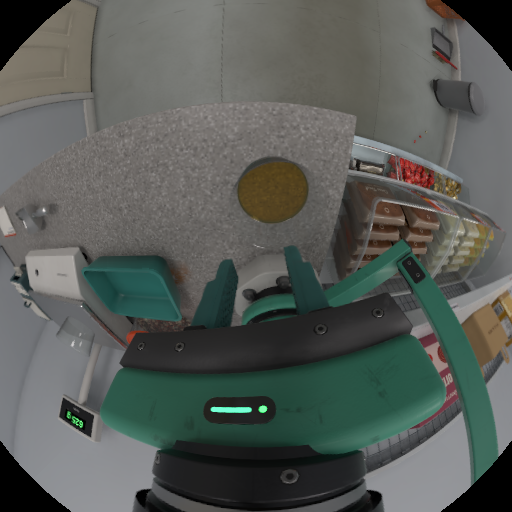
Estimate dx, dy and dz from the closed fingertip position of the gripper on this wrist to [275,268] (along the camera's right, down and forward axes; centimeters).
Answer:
(2.8, 1.4, 15.0)

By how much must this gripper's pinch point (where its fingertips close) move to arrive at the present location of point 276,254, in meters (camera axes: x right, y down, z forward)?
(0.032, -0.009, 0.177)

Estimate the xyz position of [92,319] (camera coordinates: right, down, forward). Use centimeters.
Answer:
(-36.9, 14.3, 30.0)

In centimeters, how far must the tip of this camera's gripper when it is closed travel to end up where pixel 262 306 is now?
14.1

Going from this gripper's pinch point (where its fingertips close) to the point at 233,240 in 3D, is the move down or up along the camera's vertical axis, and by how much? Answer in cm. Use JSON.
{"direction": "up", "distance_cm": 3.1}

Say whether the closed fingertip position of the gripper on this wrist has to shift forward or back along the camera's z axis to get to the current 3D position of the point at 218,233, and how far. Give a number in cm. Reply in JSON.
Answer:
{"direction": "forward", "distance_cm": 14.6}

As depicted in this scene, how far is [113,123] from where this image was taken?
0.76 metres

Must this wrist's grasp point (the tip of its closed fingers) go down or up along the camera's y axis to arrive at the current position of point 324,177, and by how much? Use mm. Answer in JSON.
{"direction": "up", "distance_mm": 117}

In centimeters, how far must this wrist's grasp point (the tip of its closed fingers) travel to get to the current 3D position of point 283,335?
9.8

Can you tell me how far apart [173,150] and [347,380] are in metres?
0.28

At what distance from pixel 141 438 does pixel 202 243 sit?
296 mm

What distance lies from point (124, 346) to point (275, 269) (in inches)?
18.58

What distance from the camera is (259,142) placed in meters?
0.21

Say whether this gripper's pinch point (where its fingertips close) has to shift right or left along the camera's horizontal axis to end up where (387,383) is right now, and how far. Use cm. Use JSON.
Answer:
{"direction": "right", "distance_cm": 2.9}

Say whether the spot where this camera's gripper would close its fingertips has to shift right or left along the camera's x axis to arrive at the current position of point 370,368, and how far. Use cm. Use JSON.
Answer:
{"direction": "right", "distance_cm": 2.6}

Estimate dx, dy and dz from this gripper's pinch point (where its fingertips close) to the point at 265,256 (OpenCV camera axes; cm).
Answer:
(1.3, -0.5, 17.3)

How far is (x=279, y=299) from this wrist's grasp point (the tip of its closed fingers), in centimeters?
13.8

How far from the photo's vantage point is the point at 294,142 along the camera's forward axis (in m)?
0.21

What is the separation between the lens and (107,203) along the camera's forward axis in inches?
9.63

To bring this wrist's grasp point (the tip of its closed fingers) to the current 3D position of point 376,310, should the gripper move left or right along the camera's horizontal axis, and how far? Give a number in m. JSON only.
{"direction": "right", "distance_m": 0.037}
